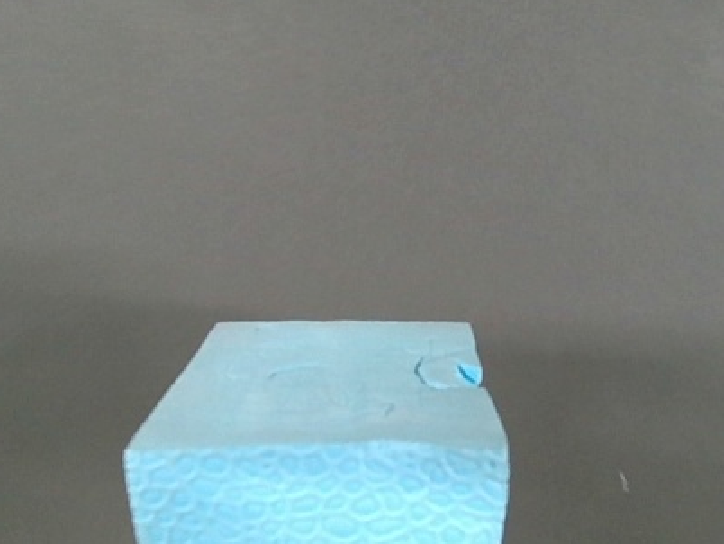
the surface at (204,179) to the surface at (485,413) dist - 9 inches
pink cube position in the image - no pink cube visible
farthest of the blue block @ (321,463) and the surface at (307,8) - the surface at (307,8)
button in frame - N
